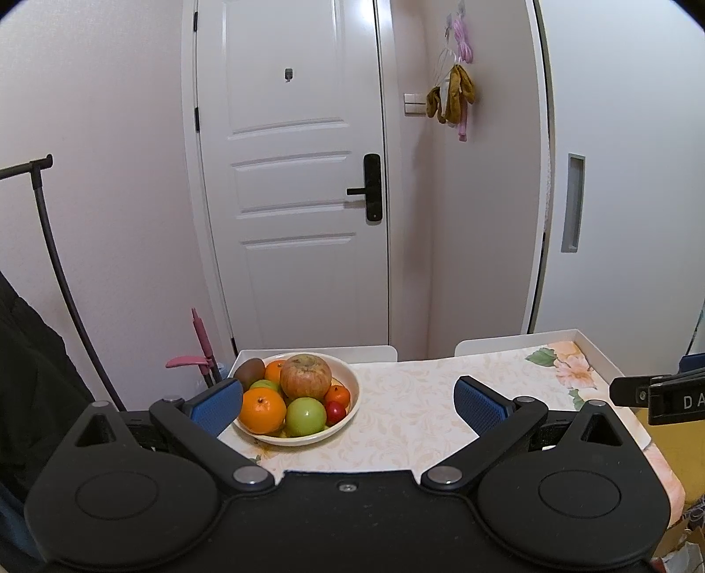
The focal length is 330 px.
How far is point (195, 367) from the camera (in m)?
1.27
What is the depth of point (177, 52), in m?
0.93
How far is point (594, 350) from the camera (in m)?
0.49
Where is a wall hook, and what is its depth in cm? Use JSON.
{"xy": [449, 32], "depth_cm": 70.4}
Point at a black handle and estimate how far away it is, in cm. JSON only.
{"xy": [369, 188], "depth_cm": 126.1}
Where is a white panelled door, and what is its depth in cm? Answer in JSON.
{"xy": [293, 212], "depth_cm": 131.6}
